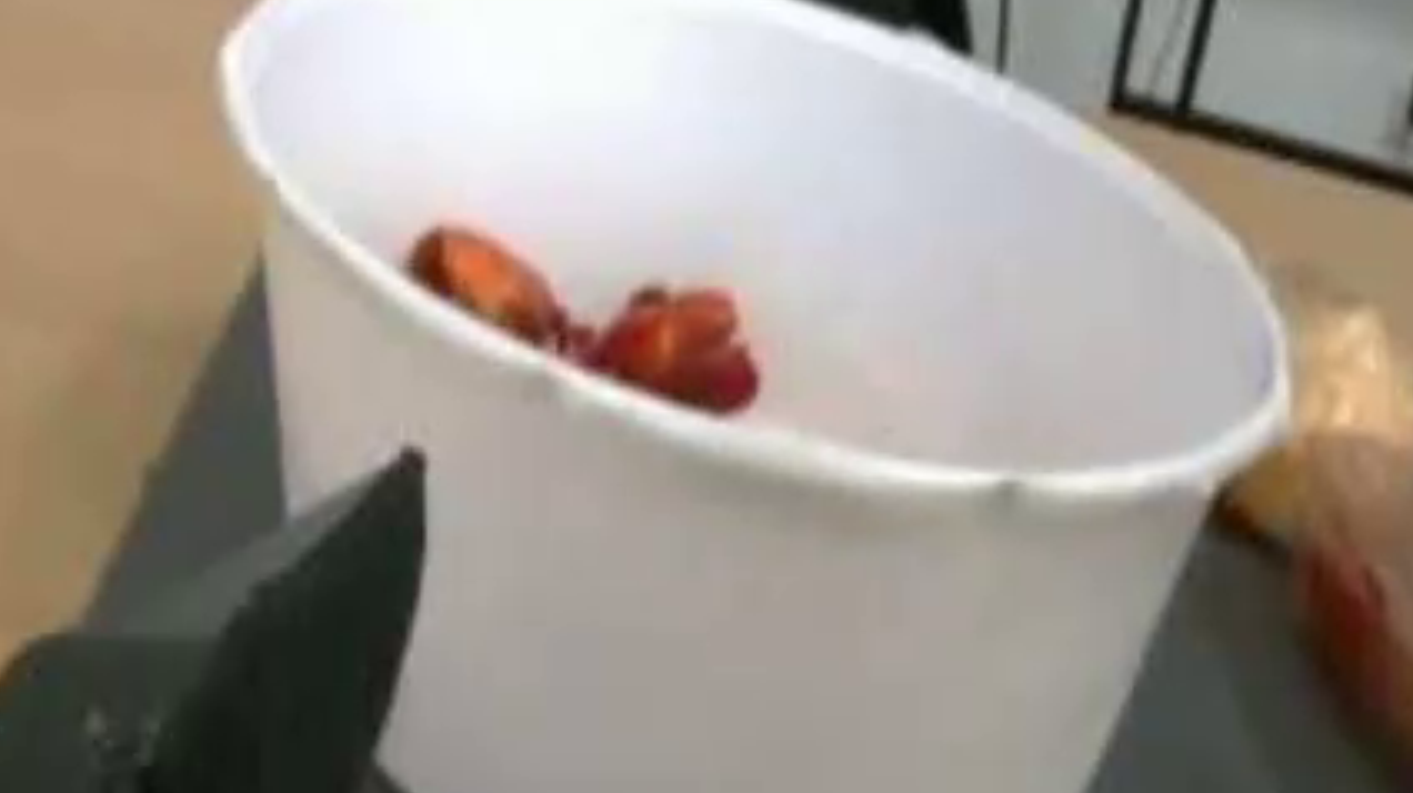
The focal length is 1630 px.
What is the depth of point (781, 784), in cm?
30.3
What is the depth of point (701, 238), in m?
0.459
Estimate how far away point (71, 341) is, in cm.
43.1
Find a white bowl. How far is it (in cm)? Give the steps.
Location: (781, 674)
Edges: (270, 212), (1133, 676)
Size in pixels = sqrt((1133 - 270)^2 + (676 - 212)^2) = 980 px
Physical size ≈ 17.8 cm
Depth = focal length * physical size / size in pixels = 1630 * 17.8 / 980 = 29.6 cm
